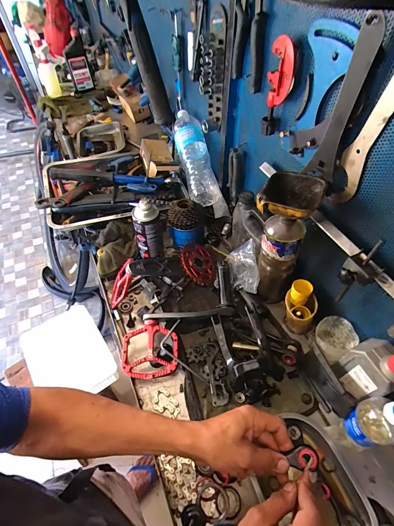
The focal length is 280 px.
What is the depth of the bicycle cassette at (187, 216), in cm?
73.3
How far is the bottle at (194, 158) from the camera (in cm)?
83.2
